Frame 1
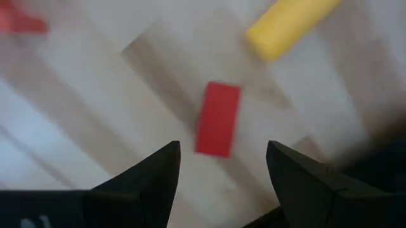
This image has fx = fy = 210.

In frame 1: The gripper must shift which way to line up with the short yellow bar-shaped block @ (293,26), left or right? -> right
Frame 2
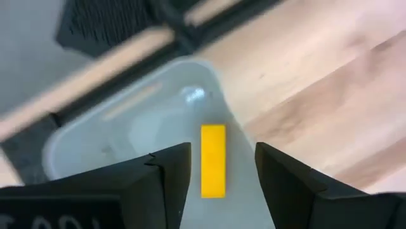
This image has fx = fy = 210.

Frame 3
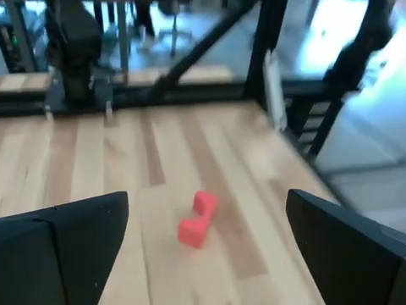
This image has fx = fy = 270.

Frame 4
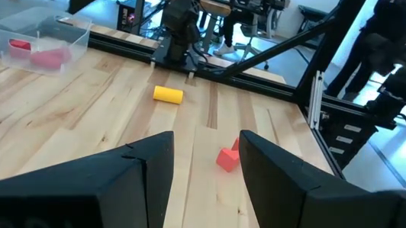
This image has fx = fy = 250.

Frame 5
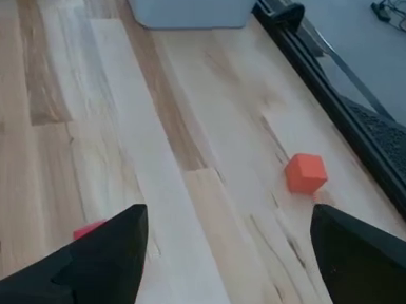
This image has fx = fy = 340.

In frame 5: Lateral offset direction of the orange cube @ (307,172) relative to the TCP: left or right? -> right
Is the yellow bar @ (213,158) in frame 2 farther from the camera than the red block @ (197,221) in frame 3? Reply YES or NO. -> NO
